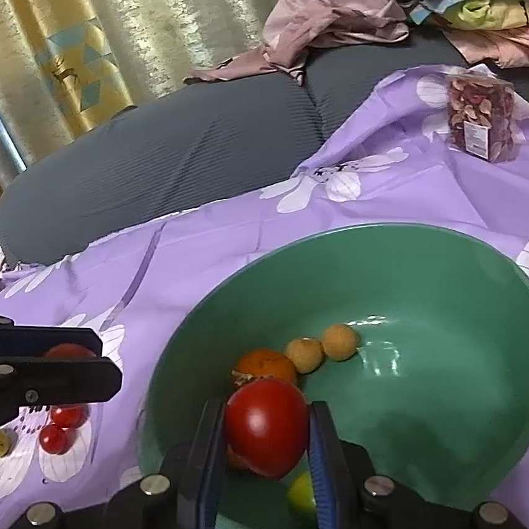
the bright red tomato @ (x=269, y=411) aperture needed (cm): 2.5
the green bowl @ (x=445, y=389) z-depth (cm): 21.3
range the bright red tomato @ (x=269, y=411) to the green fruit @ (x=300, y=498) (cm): 8.7
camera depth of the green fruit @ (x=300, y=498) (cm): 16.8
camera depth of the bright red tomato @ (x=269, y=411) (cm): 10.6
